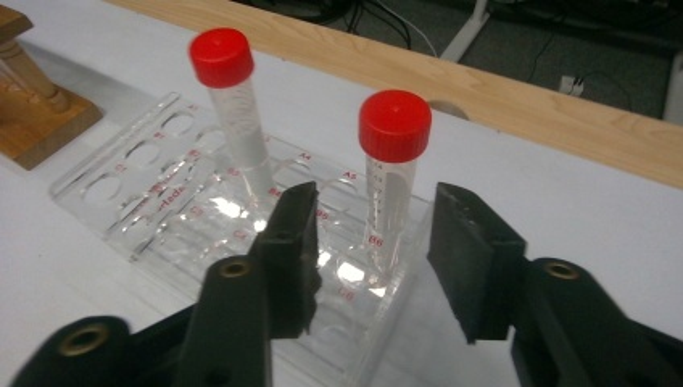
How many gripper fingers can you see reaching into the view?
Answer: There are two gripper fingers in view.
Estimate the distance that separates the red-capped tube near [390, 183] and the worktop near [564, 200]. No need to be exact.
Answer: 0.18 meters
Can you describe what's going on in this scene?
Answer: A black two-fingered gripper is held over a clear plastic rack on a white surface, with clear tubes standing in the rack under red caps. A turned wooden object sits at the left edge, and a light wooden strip runs along the back of the surface. Beyond it, some cables and a dark floor are visible.
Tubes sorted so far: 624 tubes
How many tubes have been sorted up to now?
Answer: 624 tubes.
